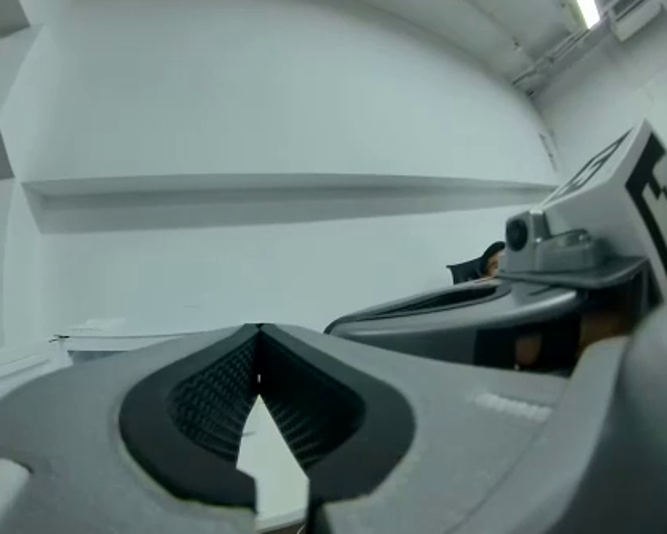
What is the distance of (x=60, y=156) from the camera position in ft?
1.342

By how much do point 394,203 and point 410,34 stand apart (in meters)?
1.680

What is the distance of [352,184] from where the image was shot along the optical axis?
1.102 metres

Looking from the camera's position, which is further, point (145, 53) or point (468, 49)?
point (468, 49)

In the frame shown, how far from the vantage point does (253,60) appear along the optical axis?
0.792 m

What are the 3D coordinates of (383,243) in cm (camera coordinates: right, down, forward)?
(24.1, -10.8, 120.4)

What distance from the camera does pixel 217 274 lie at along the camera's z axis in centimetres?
82.1

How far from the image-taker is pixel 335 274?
3.477 ft

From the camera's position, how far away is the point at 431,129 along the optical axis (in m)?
1.324

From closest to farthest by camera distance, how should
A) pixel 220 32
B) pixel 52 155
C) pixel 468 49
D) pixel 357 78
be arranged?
pixel 52 155
pixel 220 32
pixel 357 78
pixel 468 49

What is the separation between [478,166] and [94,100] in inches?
84.45

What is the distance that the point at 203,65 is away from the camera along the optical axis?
0.674m

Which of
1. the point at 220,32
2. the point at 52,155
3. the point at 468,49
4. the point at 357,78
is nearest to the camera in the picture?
the point at 52,155

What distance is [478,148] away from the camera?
5.226 ft

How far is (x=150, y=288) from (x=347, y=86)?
130.0 centimetres

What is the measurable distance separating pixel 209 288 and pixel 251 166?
468mm

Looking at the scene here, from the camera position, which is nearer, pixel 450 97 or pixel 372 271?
pixel 372 271

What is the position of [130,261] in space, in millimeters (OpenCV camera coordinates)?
(-692, 16, 664)

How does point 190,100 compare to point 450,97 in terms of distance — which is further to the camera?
point 450,97

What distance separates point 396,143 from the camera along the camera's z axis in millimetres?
1132

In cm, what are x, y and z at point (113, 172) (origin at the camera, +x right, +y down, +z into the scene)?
(-67.8, -26.7, 51.3)

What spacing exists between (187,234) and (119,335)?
0.471m

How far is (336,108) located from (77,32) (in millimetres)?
1337
